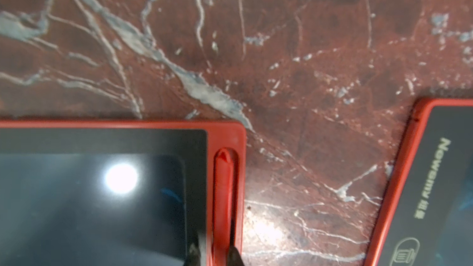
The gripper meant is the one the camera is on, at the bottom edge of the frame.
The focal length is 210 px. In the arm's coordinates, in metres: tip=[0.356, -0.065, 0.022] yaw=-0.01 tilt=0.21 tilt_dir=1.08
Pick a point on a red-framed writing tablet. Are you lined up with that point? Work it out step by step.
Red-framed writing tablet: pixel (41, 225)
Where the gripper would land: (211, 251)
Error right in the image ~ -0.072 m
Error up in the image ~ 0.016 m
Image right, in the arm's axes = (cos(yaw), sin(yaw)) = (cos(-0.01), sin(-0.01)) = (1.000, -0.010)
Image up, in the arm's axes = (-sin(yaw), cos(yaw)) = (0.010, 1.000)
Move = error right * image right + error up * image up = -0.072 * (1.000, -0.010) + 0.016 * (0.010, 1.000) = (-0.072, 0.017) m
Target = tip + move = (0.356, -0.065) + (-0.072, 0.017) = (0.284, -0.048) m
Length of the move = sqrt((-0.072)**2 + 0.017**2) = 0.074 m
Lined up (within 0.02 m)? 0.074 >= 0.02, so no
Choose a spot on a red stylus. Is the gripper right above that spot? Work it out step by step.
Red stylus: pixel (222, 209)
Where the gripper would land: (211, 251)
Error right in the image ~ 0.005 m
Error up in the image ~ 0.022 m
Image right, in the arm's axes = (cos(yaw), sin(yaw)) = (cos(-0.01), sin(-0.01)) = (1.000, -0.010)
Image up, in the arm's axes = (-sin(yaw), cos(yaw)) = (0.010, 1.000)
Move = error right * image right + error up * image up = 0.005 * (1.000, -0.010) + 0.022 * (0.010, 1.000) = (0.005, 0.022) m
Target = tip + move = (0.356, -0.065) + (0.005, 0.022) = (0.361, -0.043) m
Length of the move = sqrt(0.005**2 + 0.022**2) = 0.023 m
Lined up (within 0.02 m)? 0.023 >= 0.02, so no
